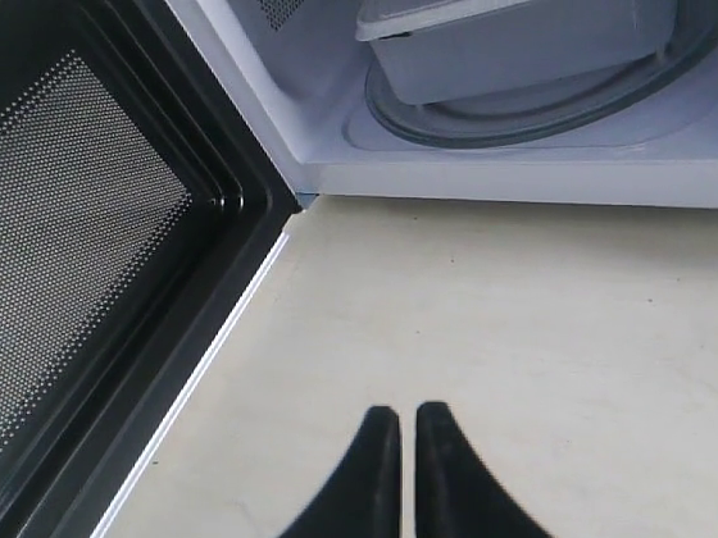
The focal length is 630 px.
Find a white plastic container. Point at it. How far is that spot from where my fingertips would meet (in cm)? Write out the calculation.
Where the fingertips would meet: at (401, 448), depth ≈ 12.0 cm
White plastic container: at (441, 50), depth ≈ 37.5 cm
Forward = object depth − fingertip depth = 37.5 − 12.0 = 25.5 cm
Right of the fingertips ≈ 2.3 cm
Down from the fingertips ≈ -16.8 cm
Total distance = √(forward² + right² + down²) = √(25.5² + 2.3² + (-16.8)²) = 30.6 cm
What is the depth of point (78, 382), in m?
0.354
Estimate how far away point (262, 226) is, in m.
0.438
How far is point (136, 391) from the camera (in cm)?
36.5
